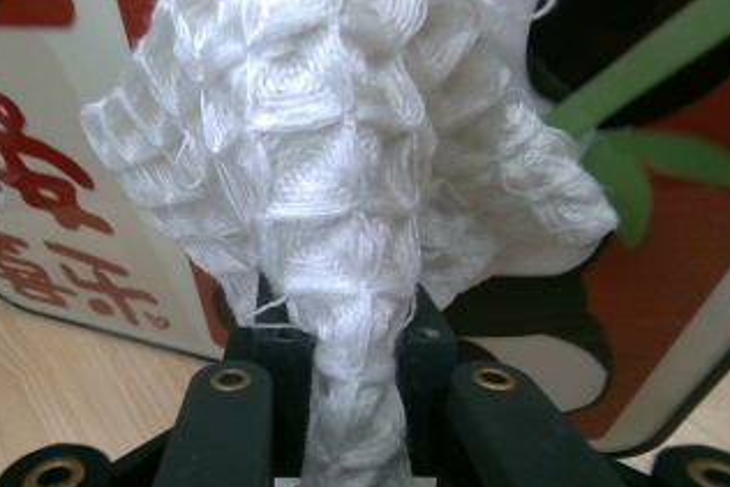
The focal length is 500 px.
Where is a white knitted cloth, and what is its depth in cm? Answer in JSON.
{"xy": [322, 141], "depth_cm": 6.9}
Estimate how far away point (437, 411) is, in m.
0.078
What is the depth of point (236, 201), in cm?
8.2
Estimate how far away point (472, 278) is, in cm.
10.3
